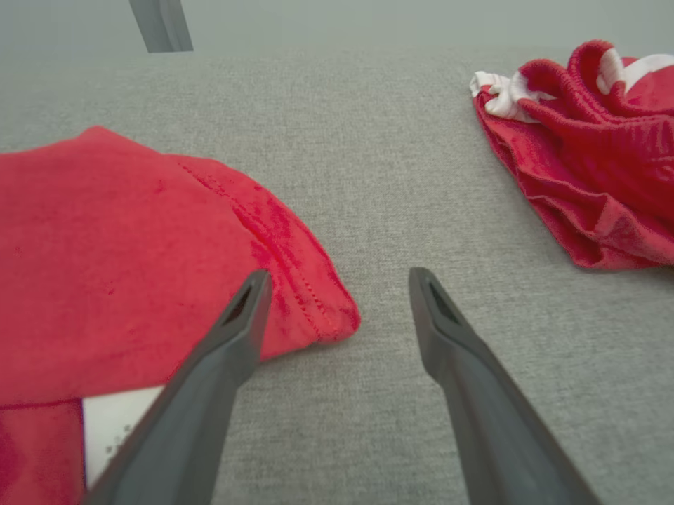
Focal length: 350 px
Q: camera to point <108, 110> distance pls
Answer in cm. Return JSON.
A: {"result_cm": 20.7}
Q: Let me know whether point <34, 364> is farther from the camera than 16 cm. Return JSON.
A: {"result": false}
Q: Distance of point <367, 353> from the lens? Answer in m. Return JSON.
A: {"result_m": 0.124}
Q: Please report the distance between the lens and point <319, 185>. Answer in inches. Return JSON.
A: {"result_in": 6.8}
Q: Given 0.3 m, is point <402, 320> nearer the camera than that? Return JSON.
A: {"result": true}
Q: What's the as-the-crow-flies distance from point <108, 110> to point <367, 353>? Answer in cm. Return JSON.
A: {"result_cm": 21.3}
